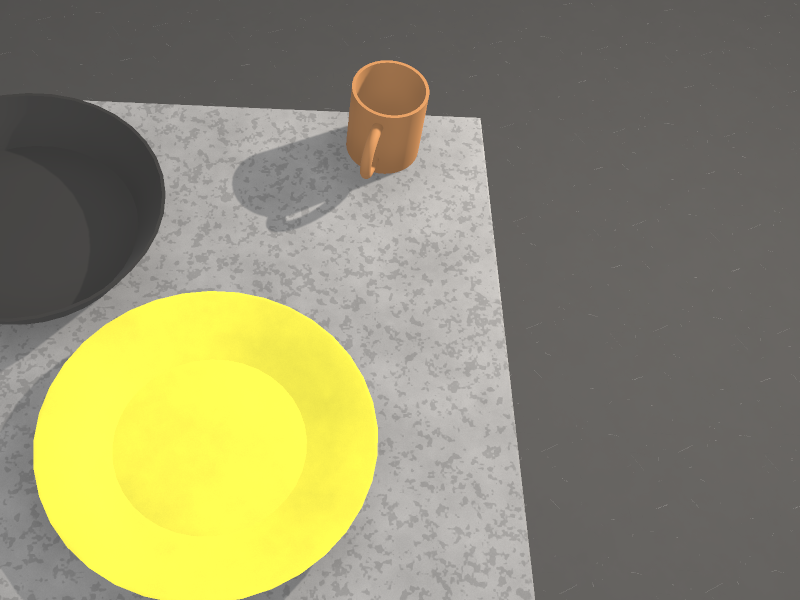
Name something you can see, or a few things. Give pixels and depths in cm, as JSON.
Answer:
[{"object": "plate", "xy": [205, 447], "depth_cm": 80.0}]

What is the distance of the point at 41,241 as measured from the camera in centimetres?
88.4

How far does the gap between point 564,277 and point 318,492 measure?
121.9 cm

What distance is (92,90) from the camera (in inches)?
80.41

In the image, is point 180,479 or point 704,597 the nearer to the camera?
point 180,479

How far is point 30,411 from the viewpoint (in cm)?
80.4

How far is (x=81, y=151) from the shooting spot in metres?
0.938

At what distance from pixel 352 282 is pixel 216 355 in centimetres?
13.9

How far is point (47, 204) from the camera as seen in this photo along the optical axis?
0.905 meters

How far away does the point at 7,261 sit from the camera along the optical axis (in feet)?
2.852

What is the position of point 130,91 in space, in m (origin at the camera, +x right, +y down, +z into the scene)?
(-0.543, -0.420, 2.052)

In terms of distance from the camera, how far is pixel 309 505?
30.65 inches

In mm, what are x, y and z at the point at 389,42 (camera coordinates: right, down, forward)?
(-23, -559, 2208)

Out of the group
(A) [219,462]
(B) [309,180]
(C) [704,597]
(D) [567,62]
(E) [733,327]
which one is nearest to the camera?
(A) [219,462]

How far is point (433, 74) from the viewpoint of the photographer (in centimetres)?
217.2

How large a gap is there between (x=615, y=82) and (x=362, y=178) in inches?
55.13

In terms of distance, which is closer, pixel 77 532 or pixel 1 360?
pixel 77 532

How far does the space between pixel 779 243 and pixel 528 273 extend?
0.530 meters
